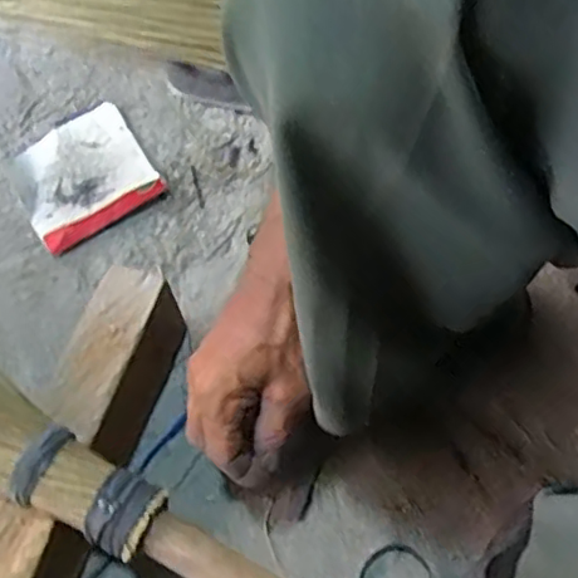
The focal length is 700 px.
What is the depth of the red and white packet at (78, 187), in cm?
70.2
